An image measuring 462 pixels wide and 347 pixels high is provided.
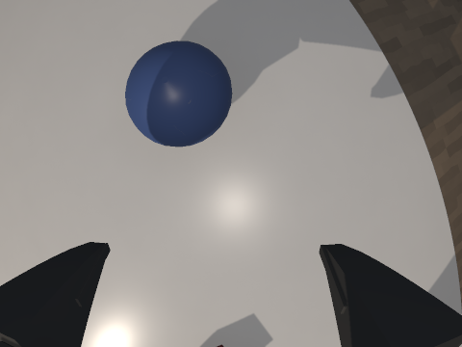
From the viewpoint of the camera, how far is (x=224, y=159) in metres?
0.16

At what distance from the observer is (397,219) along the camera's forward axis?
16.5cm

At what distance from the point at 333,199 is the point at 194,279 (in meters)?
0.11

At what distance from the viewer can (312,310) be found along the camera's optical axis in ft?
0.56

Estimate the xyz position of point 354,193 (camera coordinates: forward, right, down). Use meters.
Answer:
(0.164, 0.084, 0.013)

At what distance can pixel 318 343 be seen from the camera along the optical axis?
17.4cm

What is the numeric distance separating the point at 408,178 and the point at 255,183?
0.12 m

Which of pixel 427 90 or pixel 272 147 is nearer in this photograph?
pixel 272 147

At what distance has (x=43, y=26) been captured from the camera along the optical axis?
0.16m

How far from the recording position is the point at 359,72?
0.518ft

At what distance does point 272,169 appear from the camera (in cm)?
16.4

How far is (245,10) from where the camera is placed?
0.512ft

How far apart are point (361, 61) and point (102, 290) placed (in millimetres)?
255

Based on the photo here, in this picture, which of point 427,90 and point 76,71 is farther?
point 427,90

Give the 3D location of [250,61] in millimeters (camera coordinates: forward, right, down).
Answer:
(159, 12, -72)

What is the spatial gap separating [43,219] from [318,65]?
233 mm

